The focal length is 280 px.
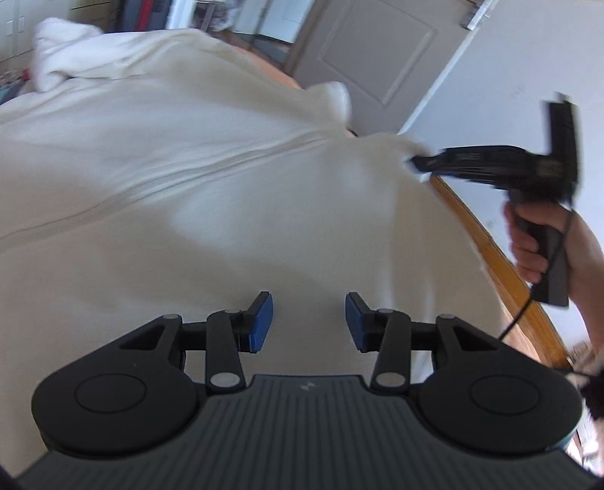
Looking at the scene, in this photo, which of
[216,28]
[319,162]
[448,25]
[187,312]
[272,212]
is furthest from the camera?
[216,28]

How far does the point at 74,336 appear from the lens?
110mm

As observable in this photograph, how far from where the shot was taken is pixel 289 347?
0.15 meters

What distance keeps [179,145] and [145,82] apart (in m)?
0.13

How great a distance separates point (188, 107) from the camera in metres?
0.24

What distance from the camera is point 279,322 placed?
15.4 centimetres

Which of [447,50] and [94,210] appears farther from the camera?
[447,50]

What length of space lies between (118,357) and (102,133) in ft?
0.71

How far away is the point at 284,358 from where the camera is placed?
0.14 m

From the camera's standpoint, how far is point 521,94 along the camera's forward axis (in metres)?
0.85

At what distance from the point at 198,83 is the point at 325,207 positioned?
0.697 ft

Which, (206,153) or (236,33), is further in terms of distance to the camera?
(236,33)

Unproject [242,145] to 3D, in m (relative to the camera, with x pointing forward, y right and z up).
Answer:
(0.225, -0.054, 0.076)

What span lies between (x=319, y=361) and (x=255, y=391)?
9.8 cm

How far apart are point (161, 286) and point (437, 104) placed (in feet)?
4.52

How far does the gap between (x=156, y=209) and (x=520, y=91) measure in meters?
1.40

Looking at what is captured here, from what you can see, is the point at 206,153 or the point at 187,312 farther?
the point at 206,153

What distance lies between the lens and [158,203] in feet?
0.56

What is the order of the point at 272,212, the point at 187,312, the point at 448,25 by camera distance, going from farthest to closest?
the point at 448,25, the point at 272,212, the point at 187,312

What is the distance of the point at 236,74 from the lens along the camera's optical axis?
11.52 inches

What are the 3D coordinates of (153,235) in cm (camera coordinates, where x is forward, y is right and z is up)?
(16.1, -9.8, 0.0)

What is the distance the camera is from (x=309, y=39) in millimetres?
1382

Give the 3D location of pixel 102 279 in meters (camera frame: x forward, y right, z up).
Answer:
(0.134, -0.122, -0.026)
